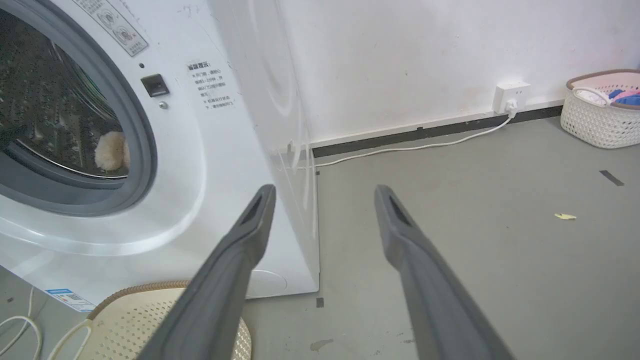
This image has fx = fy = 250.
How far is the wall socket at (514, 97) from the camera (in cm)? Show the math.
True span ≈ 11.0 cm
Edge pixels: (494, 94), (526, 100)
Span in the image = sqrt((526 - 494)^2 + (100 - 94)^2) = 33 px
Distance from the camera = focal length * true span / span in the image = 250 * 11.0 / 33 = 83.3 cm
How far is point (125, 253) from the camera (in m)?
0.421
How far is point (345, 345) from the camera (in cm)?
45.9
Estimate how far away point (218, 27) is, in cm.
21.5
